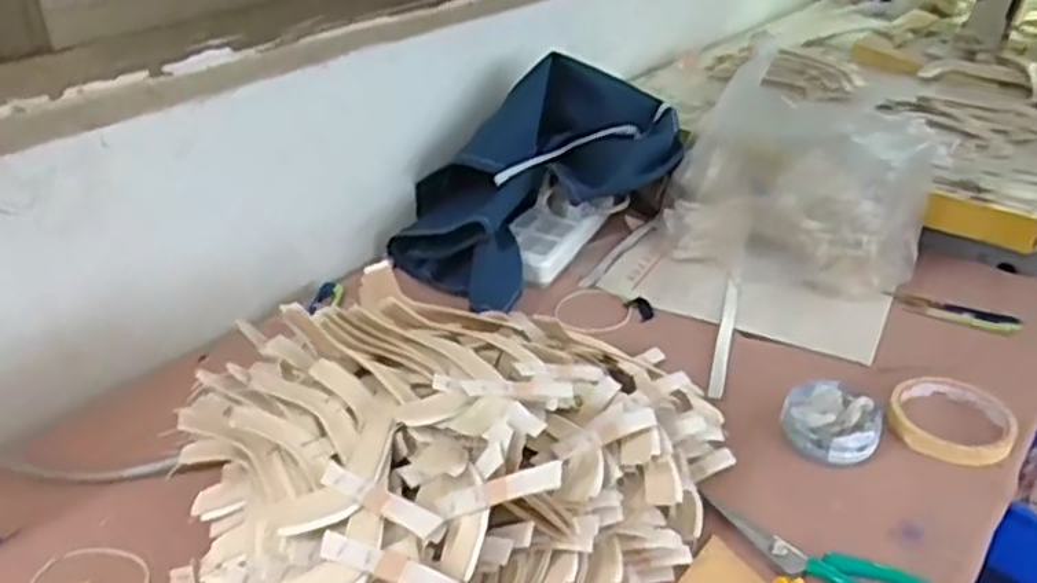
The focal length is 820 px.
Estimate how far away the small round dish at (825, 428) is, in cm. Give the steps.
Endpoints: (780, 423), (883, 423)
Physical span ≈ 8.0 cm
Span in the image = 883 - 780 = 103 px
Distance from the camera = focal length · physical span / span in the image = 820 · 8.0 / 103 = 63.7 cm
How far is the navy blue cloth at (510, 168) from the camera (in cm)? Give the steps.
Endpoints: (635, 86), (435, 286)
Physical span ≈ 29.9 cm
Span in the image = √((635 - 435)² + (286 - 86)²) = 283 px
Distance from the camera = focal length · physical span / span in the image = 820 · 29.9 / 283 = 86.6 cm
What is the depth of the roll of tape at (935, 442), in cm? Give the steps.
Endpoints: (889, 398), (1016, 441)
Physical span ≈ 10.6 cm
Span in the image = √((1016 - 889)² + (441 - 398)²) = 134 px
Distance from the camera = focal length · physical span / span in the image = 820 · 10.6 / 134 = 64.9 cm
